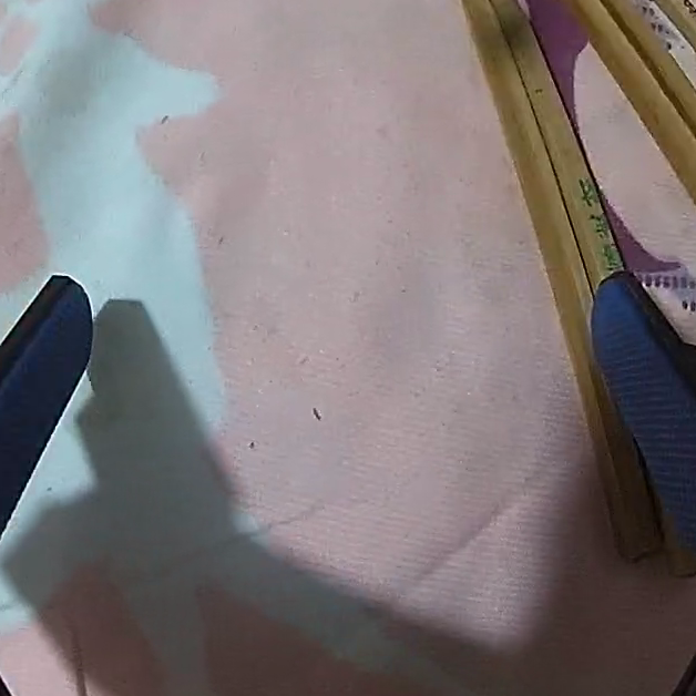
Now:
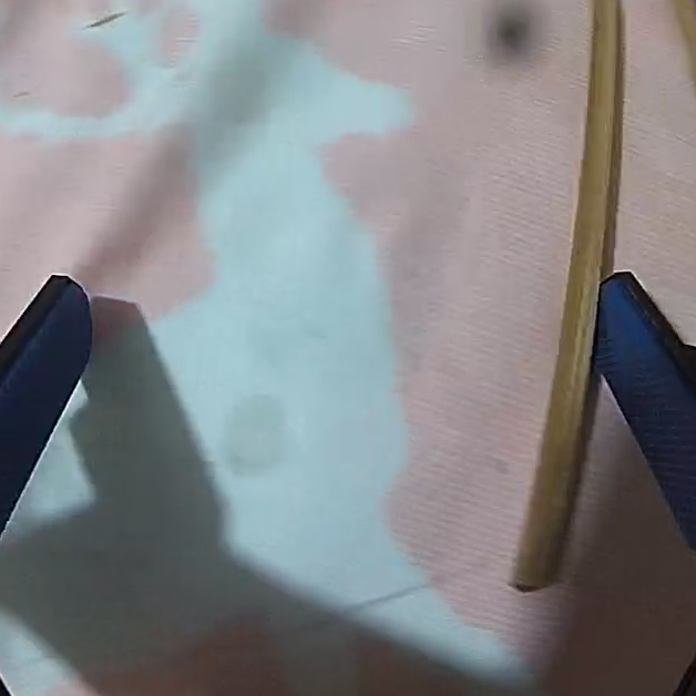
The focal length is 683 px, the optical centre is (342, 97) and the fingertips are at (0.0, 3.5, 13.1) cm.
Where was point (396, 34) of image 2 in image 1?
[208, 23]
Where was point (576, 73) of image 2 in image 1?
[384, 40]
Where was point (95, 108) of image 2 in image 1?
out of view
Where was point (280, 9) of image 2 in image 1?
[104, 11]
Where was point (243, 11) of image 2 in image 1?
[72, 17]
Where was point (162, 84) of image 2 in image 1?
[2, 91]
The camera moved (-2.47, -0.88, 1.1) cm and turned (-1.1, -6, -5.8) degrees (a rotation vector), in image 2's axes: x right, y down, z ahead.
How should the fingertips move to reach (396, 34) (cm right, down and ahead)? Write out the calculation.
In image 1: (208, 23)
Lens distortion: small
With the camera's turn undone = (208, 23) rotated by (1.1, 6, 5.8) degrees = (289, 1)
Disparity in x = 289 − 396 = -107 px
Pixels from centre = 289 − 342 = -53 px
Depth = (focal length × move right − pixels from centre × move ahead) ÷ disparity = (683 × (-2.47) − (-53) × 1.1) ÷ (-107) = (-1687.01 − (-58.3)) ÷ (-107) = -1628.71 ÷ (-107) = 15.2 cm
Right of the camera = (x − centre x) × depth ÷ focal length = (396 − 342) × 15.2 ÷ 683 = 1.2 cm
Down from the camera = (y − centre y) × depth ÷ focal length = (34 − 97) × 15.2 ÷ 683 = -1.4 cm
From the fingertips = (right, down, depth) − fingertips = (1.2, -1.4, 15.2) − (0.0, 3.5, 13.1) = (1.2, -4.9, 2.1) cm
If I closed now, would that point be between the fingertips? no
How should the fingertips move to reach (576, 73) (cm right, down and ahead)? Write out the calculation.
In image 1: (384, 40)
Lens distortion: too large to triangulate
Estimated depth ≈ 14.2 cm
Right of the camera ≈ 5.1 cm
Down from the camera ≈ -0.5 cm
From the fingertips = (right, down, depth) − fingertips = (5.1, -0.5, 14.2) − (0.0, 3.5, 13.1) = (5.1, -4.0, 1.1) cm
If I closed now, would that point be between the fingertips? no
